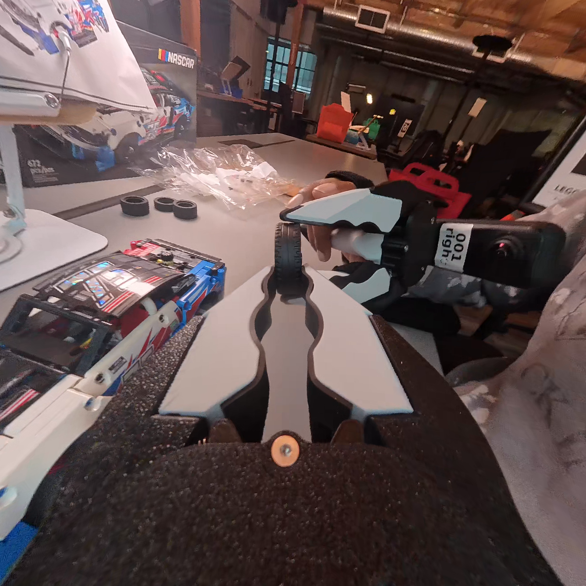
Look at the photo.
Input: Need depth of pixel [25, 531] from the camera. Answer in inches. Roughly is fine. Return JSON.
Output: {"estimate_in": 5}
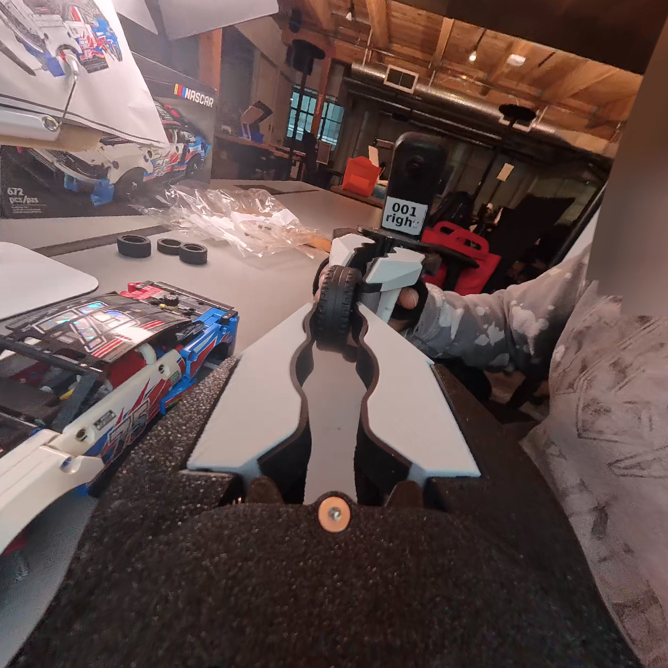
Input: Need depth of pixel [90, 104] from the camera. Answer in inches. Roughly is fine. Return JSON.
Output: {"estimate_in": 12}
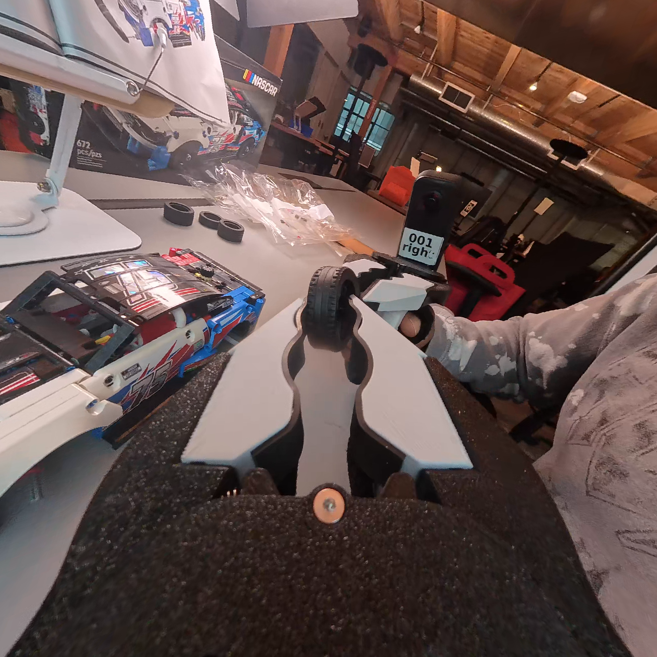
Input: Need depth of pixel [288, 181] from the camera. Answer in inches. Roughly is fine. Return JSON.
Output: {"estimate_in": 27}
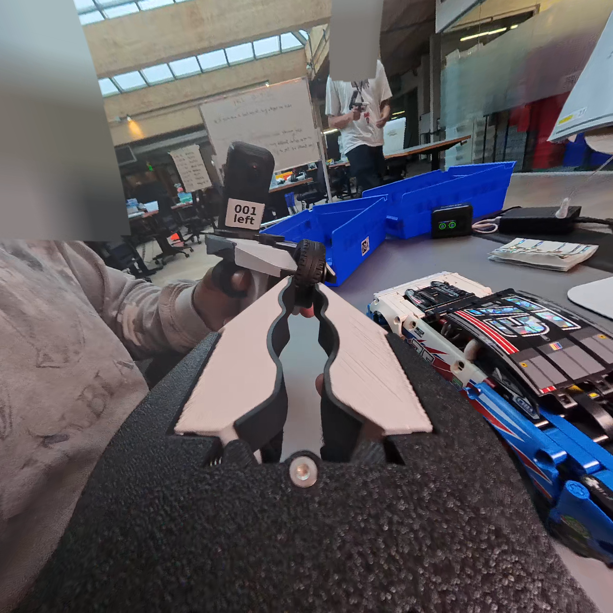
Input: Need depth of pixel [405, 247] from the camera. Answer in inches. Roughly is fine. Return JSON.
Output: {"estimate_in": 22}
